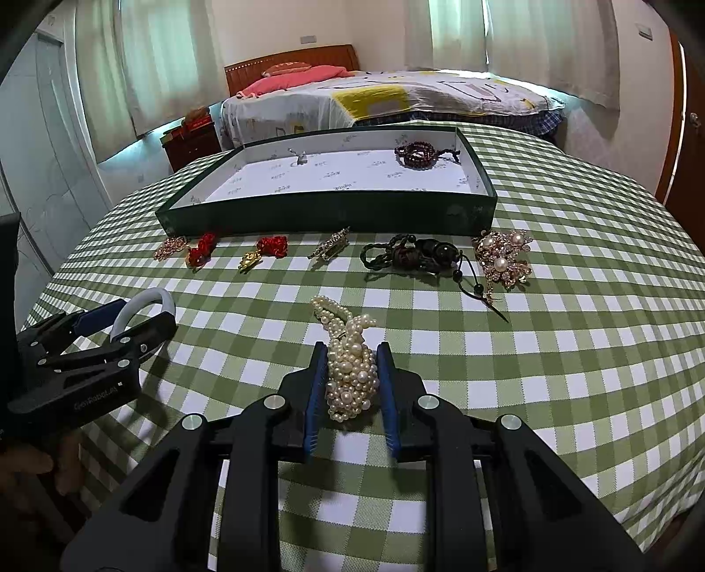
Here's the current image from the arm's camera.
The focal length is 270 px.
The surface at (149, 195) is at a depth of 0.432 meters.
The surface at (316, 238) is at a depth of 0.213 meters.
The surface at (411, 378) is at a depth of 0.092 meters.
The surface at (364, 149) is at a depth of 0.352 meters.
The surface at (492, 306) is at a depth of 0.144 meters.
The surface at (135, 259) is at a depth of 0.248 meters.
